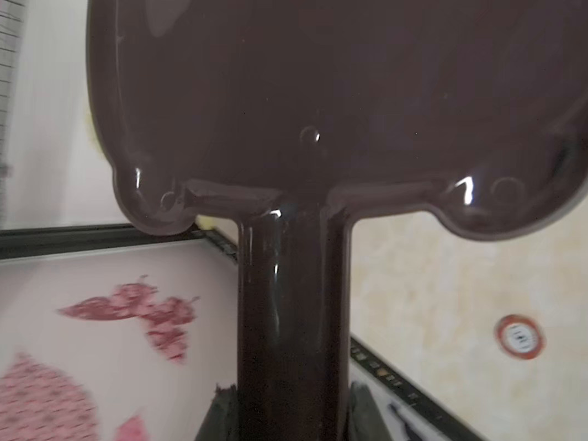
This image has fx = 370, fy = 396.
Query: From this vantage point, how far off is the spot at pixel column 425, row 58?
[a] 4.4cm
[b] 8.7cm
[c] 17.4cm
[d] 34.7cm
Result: b
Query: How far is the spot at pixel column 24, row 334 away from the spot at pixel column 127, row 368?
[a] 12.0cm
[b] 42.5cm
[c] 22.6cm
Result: a
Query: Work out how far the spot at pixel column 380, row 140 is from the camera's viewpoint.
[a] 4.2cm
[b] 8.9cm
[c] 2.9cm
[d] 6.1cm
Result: b
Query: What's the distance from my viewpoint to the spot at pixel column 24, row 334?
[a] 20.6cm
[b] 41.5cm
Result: b
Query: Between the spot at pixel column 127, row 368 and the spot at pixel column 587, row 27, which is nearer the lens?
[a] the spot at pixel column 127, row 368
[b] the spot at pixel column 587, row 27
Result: b
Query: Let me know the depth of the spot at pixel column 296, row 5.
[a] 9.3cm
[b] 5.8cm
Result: a
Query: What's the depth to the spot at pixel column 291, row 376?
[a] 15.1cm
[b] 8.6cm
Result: b
